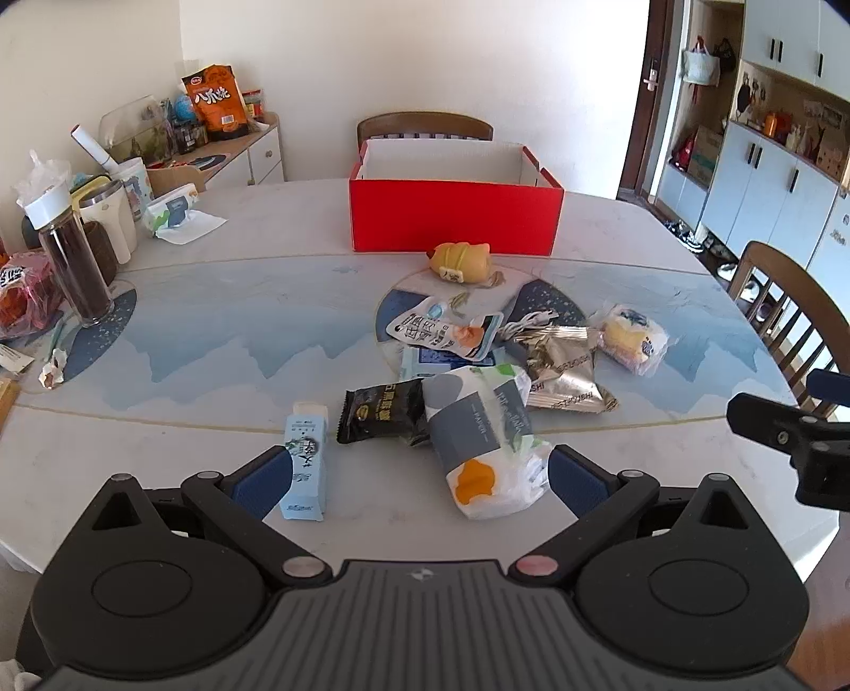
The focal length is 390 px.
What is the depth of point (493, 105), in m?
1.157
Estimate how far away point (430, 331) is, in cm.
40.4
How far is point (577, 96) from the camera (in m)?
1.142
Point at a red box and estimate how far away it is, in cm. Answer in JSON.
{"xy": [420, 195], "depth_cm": 47.2}
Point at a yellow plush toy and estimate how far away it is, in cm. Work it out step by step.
Location: (458, 262)
Endpoints: (429, 262), (490, 262)
Apparent size = 490 − 429 = 61 px
Physical size ≈ 7.5 cm
Distance from the camera = focal length × physical size ÷ apparent size = 390 × 7.5 ÷ 61 = 48.0 cm
